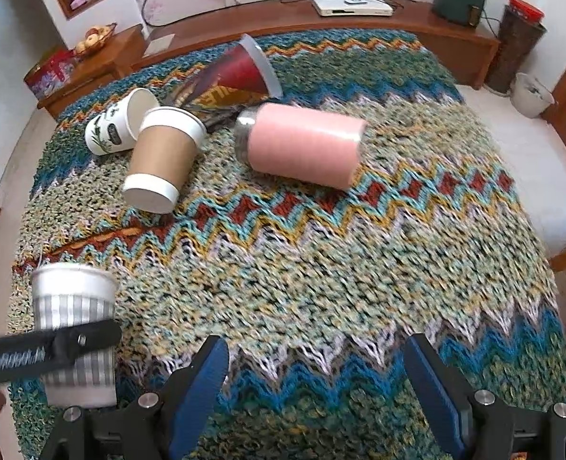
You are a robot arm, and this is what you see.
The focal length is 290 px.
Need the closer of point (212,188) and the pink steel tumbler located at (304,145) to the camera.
The pink steel tumbler located at (304,145).

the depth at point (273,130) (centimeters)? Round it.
23 cm.

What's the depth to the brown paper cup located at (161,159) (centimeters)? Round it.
24 cm.

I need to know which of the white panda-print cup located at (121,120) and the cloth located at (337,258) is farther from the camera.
The white panda-print cup.

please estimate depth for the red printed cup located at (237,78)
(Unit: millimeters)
271 mm.

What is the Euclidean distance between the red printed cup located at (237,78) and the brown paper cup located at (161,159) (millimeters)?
114 mm.

